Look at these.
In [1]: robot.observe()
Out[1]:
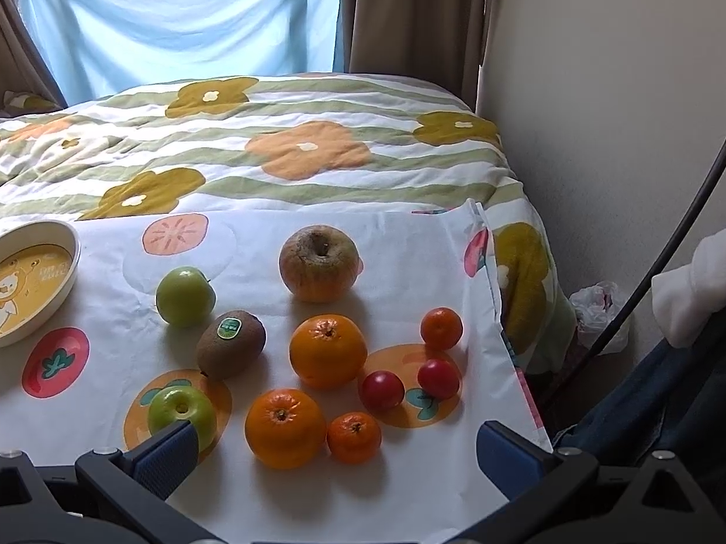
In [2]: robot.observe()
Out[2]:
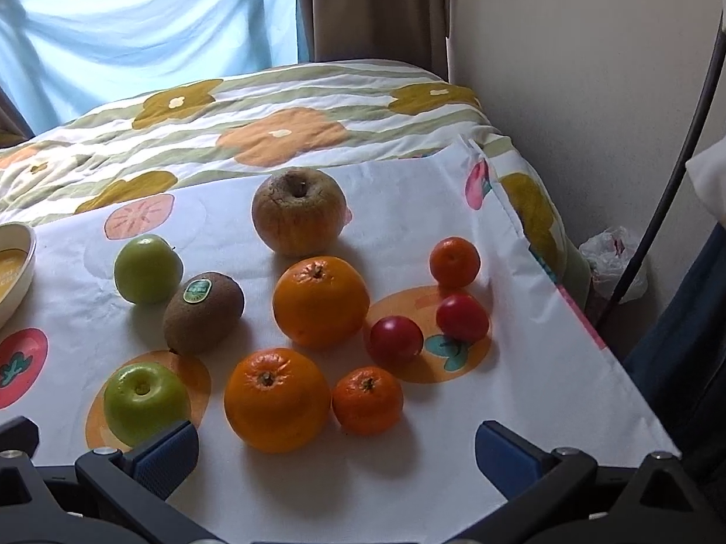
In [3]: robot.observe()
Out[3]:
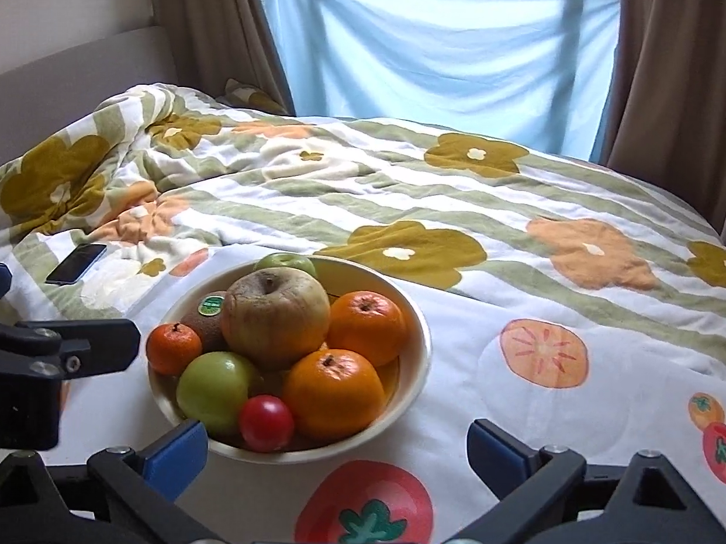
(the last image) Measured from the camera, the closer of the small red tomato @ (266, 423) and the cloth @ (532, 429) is the small red tomato.
